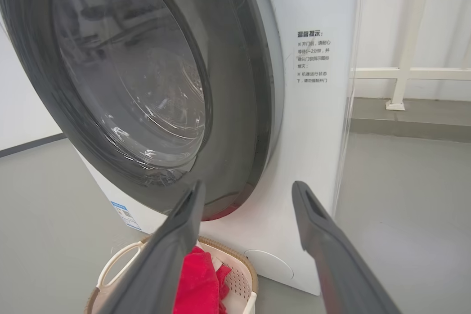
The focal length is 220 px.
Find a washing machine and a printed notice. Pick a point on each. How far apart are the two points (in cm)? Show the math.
Washing machine: pixel (221, 47), depth ≈ 20.4 cm
Printed notice: pixel (312, 49), depth ≈ 21.3 cm
Offset across the image ≈ 8.9 cm
Depth offset = 21.3 - 20.4 = 0.9 cm
Straight-line distance = √(offset across the image² + depth offset²) = √(8.9² + 0.9²) = 8.9 cm
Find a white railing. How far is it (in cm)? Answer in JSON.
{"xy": [405, 72], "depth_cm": 94.7}
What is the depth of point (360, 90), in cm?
116.5
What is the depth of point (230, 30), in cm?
19.0
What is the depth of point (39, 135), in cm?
165.3
